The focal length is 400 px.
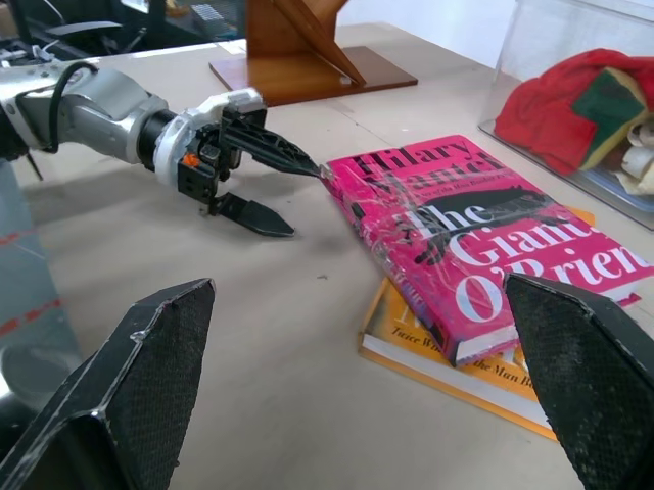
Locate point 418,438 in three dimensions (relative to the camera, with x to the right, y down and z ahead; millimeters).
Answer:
(55, 110, 228)

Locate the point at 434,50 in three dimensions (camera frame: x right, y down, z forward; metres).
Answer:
(0.215, -0.371, 0.760)

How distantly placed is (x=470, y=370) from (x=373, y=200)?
0.487 ft

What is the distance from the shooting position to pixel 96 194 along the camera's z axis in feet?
1.256

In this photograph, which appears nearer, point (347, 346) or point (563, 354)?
point (563, 354)

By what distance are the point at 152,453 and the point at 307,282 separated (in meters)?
0.247

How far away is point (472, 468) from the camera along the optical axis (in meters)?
0.217

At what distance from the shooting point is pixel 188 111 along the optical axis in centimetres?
31.9

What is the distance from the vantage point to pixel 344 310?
29.3 centimetres

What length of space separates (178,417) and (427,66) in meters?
0.733

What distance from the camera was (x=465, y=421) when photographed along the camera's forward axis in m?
0.236

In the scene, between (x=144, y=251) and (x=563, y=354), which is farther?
(x=144, y=251)

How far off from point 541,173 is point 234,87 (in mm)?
410

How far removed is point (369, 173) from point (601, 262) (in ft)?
0.621

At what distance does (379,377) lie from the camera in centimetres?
25.5

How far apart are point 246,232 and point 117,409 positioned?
0.977ft

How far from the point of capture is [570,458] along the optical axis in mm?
75

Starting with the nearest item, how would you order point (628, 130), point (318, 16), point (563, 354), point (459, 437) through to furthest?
1. point (563, 354)
2. point (459, 437)
3. point (628, 130)
4. point (318, 16)

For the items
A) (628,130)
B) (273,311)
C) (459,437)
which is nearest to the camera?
(459,437)

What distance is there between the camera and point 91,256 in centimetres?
32.8

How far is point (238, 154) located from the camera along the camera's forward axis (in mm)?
337

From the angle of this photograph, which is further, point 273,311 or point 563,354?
point 273,311

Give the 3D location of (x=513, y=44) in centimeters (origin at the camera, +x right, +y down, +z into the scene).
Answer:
(22.6, -23.7, 46.8)
